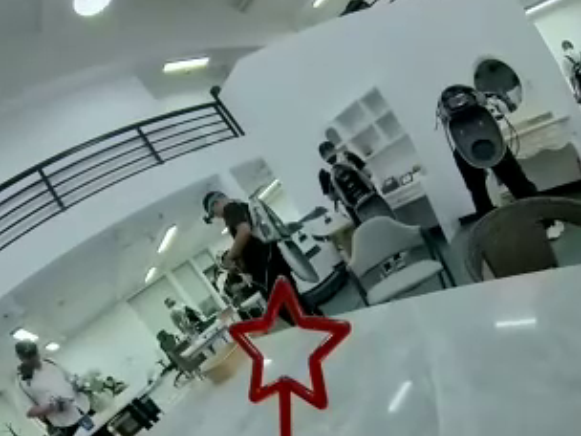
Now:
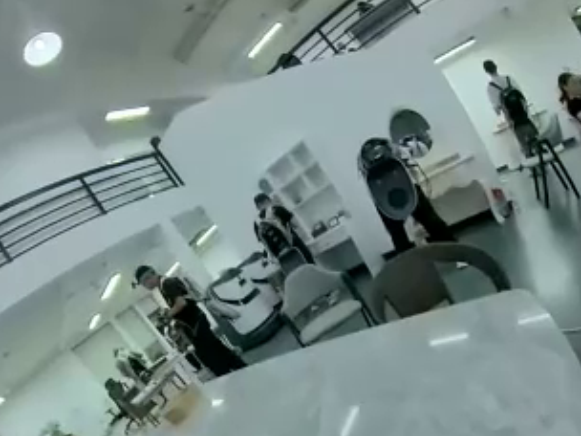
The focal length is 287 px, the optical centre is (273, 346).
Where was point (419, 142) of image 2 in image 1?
[501, 102]
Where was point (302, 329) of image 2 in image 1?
[370, 289]
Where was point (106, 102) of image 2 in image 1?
[163, 52]
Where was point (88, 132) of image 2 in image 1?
[145, 83]
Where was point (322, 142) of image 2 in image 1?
[396, 90]
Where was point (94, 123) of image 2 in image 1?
[151, 74]
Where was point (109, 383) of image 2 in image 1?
[162, 335]
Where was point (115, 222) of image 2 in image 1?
[172, 172]
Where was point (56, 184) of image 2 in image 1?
[111, 134]
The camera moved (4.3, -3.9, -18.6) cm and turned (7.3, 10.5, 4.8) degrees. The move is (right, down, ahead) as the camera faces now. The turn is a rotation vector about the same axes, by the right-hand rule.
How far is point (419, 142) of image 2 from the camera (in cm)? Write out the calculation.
In image 1: (501, 102)
Lens distortion: too large to triangulate
Depth by eye ≈ 261.5 cm
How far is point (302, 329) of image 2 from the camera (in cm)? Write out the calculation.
In image 1: (370, 289)
Lens distortion: small
With the camera's turn undone = (370, 289) rotated by (-7.3, -10.5, -4.8) degrees = (310, 323)
Parallax in x = 310 − 302 = 8 px, too small to triangulate
Depth by eye ≈ 195.7 cm
